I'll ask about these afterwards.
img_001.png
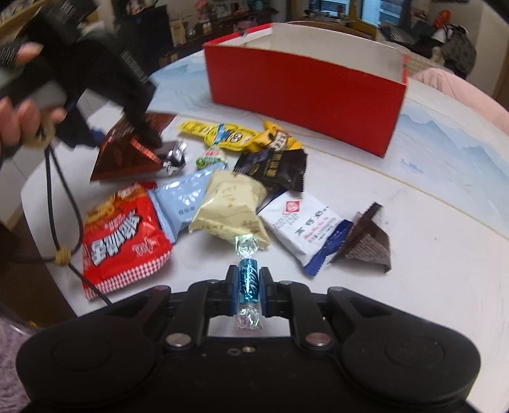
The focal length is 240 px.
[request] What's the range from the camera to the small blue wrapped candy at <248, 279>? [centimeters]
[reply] 12.7 cm
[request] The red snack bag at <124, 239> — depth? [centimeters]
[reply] 18.7 cm
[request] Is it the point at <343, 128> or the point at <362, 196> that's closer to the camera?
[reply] The point at <362, 196>
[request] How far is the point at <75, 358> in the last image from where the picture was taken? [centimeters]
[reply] 3.9 cm
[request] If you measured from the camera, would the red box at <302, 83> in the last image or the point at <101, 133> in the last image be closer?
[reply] The point at <101, 133> in the last image
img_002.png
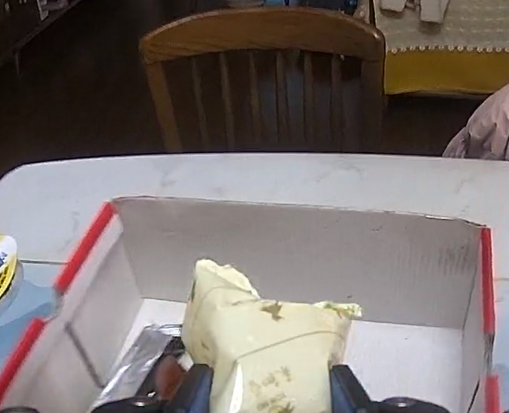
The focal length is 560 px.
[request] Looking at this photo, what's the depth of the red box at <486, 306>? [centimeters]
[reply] 30.2 cm
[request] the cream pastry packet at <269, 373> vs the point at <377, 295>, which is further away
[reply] The point at <377, 295>
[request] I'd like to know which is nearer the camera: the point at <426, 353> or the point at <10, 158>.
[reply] The point at <426, 353>
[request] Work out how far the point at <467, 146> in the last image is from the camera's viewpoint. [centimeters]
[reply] 83.8 cm
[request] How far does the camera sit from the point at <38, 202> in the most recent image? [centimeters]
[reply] 62.8 cm
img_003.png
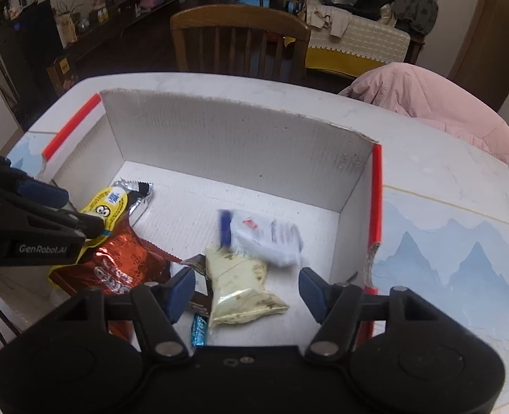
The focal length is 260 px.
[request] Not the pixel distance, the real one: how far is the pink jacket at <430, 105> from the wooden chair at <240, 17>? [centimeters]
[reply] 59.6 cm
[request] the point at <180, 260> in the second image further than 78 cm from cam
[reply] No
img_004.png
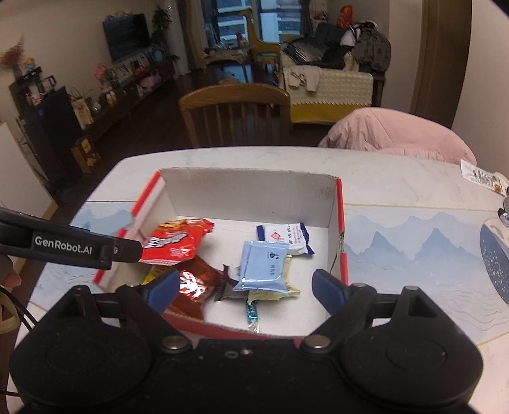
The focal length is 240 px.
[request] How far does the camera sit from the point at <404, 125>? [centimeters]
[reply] 60.5 cm
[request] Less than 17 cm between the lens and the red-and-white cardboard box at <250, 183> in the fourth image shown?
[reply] No
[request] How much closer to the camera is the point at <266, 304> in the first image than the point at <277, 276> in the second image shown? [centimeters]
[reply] 33.2 cm
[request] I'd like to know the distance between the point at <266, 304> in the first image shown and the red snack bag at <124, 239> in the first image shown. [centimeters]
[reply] 14.9 cm
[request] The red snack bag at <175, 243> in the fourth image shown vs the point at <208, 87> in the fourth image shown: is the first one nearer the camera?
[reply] Yes
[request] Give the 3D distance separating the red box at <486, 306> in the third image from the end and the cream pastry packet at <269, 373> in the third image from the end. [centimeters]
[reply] 21.7 cm
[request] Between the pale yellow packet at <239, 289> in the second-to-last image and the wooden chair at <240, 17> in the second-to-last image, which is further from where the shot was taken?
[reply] The wooden chair
